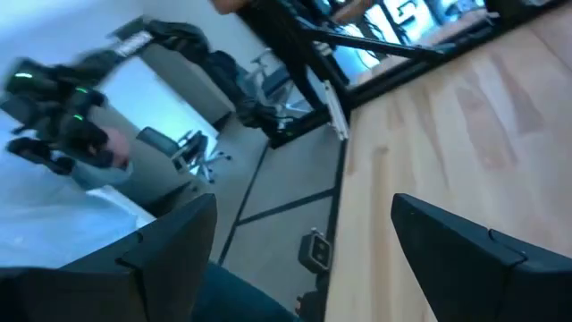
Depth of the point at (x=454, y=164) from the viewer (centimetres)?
The camera is 43.1 centimetres from the point at (x=454, y=164).

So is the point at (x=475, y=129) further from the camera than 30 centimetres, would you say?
Yes.

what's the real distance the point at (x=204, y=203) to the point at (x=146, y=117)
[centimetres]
Close to 398.4 centimetres.

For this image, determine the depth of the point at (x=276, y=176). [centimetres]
Close to 265.2 centimetres.

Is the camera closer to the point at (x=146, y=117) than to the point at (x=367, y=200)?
No.

